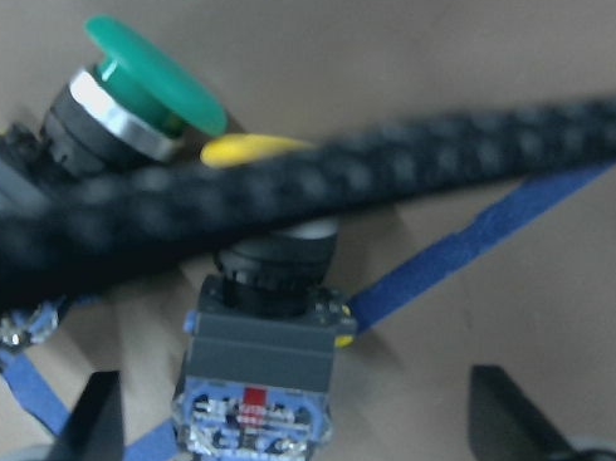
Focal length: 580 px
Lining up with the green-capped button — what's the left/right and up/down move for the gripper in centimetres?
4 cm left / 8 cm up

